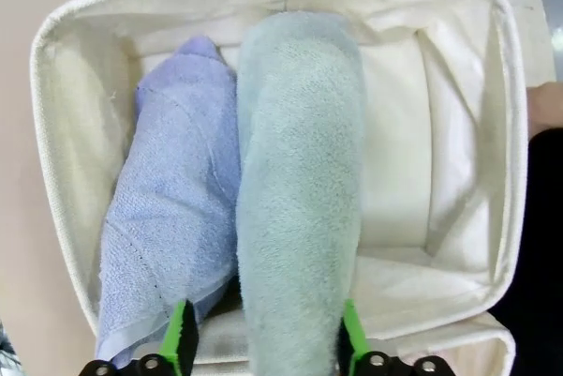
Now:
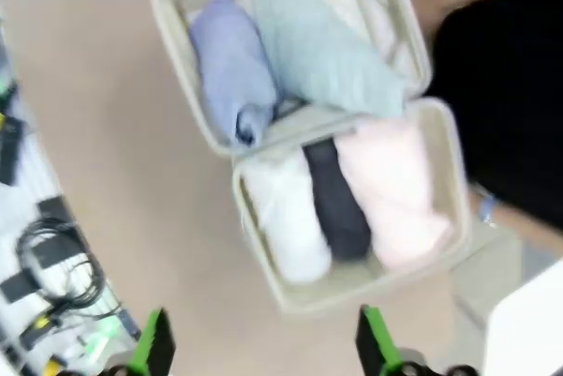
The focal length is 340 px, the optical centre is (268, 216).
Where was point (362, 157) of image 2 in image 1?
out of view
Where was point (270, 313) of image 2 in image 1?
out of view
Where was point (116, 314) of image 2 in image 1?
hidden
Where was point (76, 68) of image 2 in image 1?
[0, 109]
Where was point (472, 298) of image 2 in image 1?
out of view
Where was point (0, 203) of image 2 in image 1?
out of view
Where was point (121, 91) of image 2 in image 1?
hidden
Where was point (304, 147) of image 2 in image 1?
hidden
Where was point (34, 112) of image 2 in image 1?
out of view
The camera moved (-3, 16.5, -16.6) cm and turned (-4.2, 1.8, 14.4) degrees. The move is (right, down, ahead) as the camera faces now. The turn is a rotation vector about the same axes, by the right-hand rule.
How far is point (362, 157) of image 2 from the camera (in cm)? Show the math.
In image 1: out of view, so can't triangulate
Depth ≈ 36.8 cm
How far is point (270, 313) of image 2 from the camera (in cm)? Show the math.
In image 1: out of view, so can't triangulate
Depth ≈ 59.5 cm
